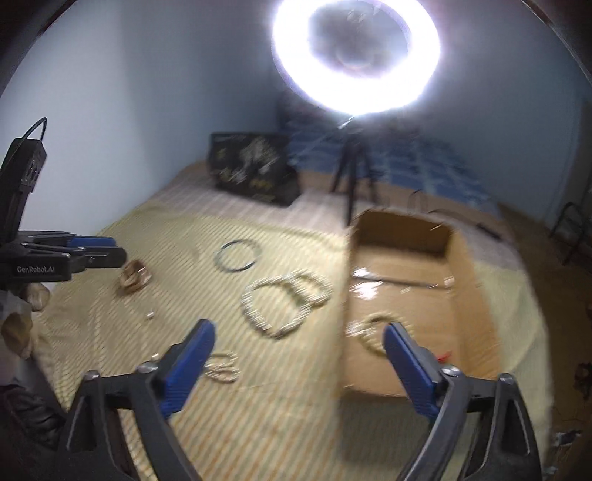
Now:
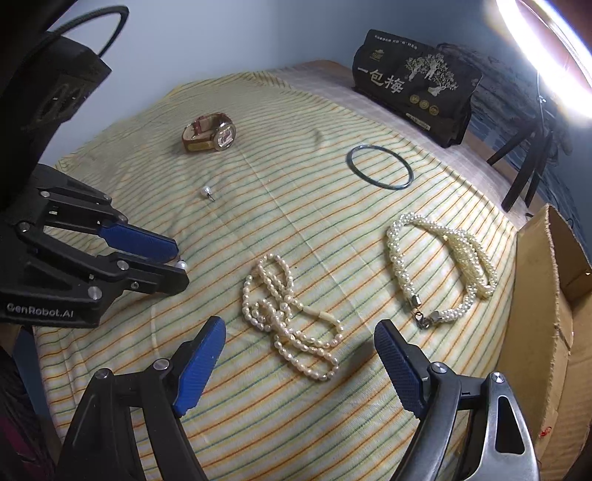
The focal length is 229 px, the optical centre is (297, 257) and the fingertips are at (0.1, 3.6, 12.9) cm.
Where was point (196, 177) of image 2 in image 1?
[140, 308]
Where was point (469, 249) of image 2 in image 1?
[302, 282]
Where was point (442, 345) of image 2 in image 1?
[292, 342]
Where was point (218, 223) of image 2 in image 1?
[162, 331]
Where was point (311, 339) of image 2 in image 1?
[221, 365]
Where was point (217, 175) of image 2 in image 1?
[151, 303]
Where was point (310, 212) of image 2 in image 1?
[202, 308]
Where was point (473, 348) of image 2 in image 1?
[318, 336]
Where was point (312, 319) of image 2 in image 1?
[218, 357]
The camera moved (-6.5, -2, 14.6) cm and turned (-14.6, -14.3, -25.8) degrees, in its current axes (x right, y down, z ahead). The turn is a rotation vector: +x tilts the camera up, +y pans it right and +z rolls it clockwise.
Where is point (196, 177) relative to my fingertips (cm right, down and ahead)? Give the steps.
In image 1: (140, 308)
Lens distortion: too large to triangulate
Depth by eye ≈ 18.7 cm
Right of the camera ≈ -9.3 cm
Down from the camera ≈ -7.4 cm
From the fingertips = (right, down, depth) − fingertips = (-9.3, -7.4, 18.7) − (0.1, 3.6, 12.9) = (-9.4, -11.0, 5.8) cm
Between the fingers? no
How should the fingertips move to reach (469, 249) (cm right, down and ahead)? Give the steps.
In image 1: (302, 282)
Lens distortion: too large to triangulate
Depth by eye ≈ 15.2 cm
Right of the camera ≈ 14.5 cm
Down from the camera ≈ -0.6 cm
From the fingertips = (right, down, depth) − fingertips = (14.5, -0.6, 15.2) − (0.1, 3.6, 12.9) = (14.4, -4.2, 2.3) cm
Between the fingers? no
